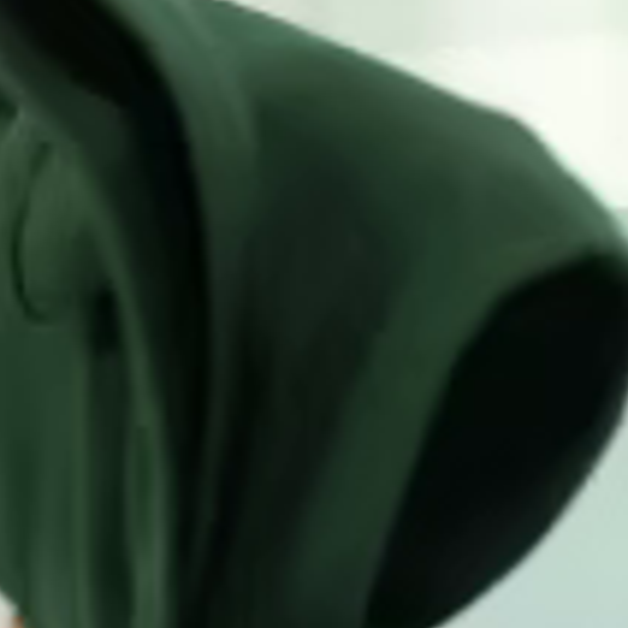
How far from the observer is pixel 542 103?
34.9cm

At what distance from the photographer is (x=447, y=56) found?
1.173 ft

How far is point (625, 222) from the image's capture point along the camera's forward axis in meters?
0.344

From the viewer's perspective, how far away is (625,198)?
34.4 centimetres

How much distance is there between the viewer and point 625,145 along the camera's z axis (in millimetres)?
343

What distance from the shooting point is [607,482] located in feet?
1.149

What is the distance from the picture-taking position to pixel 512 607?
1.183 ft
